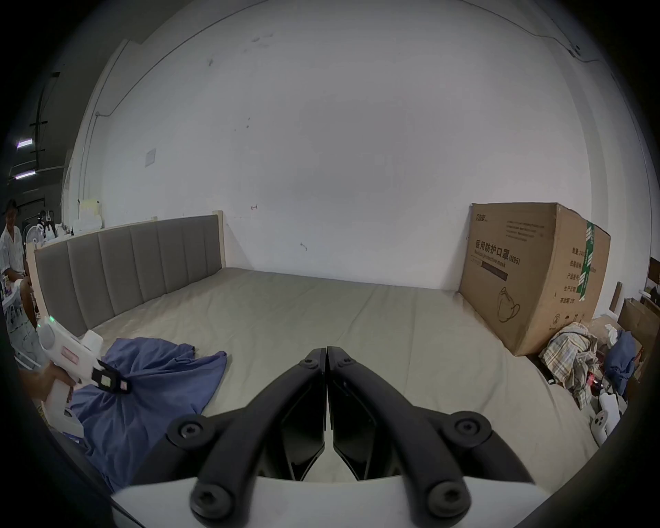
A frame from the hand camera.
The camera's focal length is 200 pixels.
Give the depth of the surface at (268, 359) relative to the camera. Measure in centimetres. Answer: 45.5cm
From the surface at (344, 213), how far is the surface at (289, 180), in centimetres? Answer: 36.8cm
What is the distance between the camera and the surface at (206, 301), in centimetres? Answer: 71.6cm
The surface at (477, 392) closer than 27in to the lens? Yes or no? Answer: yes
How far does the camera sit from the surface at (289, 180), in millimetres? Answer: 1031mm
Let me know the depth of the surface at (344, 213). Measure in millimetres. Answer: 1019mm
